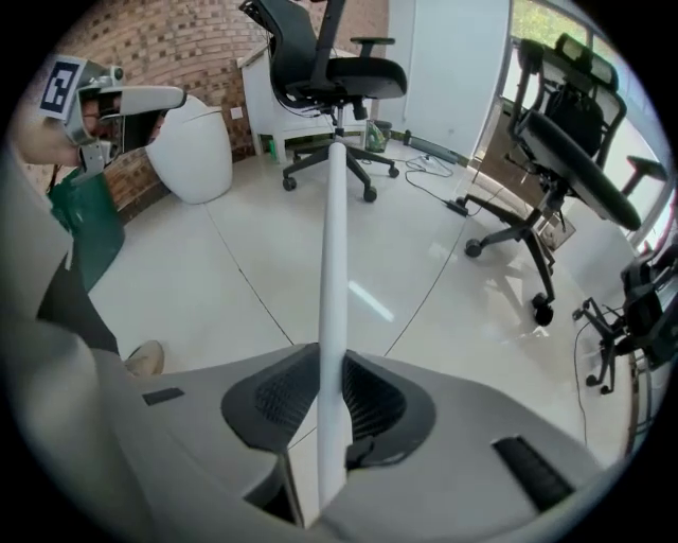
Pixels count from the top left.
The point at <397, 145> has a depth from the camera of 63.1 inches.
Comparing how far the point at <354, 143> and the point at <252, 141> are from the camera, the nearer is the point at <252, 141>.
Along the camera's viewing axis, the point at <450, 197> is 32.7 inches out.
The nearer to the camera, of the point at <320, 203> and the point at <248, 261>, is the point at <248, 261>.
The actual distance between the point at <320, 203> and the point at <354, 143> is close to 52.5 inches.
